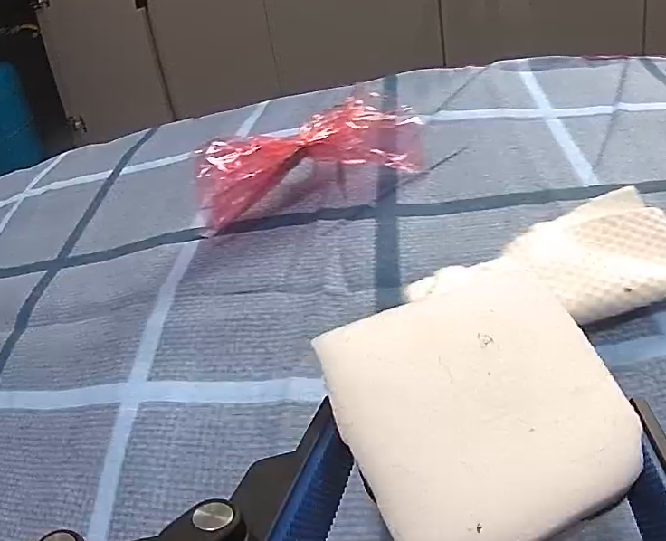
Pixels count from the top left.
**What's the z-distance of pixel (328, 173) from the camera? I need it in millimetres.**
317 millimetres

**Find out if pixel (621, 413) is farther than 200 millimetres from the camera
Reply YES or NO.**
NO

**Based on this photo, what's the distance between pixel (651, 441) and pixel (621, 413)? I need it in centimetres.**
0.8 centimetres

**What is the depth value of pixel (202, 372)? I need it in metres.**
0.217 metres

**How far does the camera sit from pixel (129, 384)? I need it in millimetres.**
221 millimetres

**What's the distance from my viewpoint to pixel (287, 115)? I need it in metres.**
0.403 metres

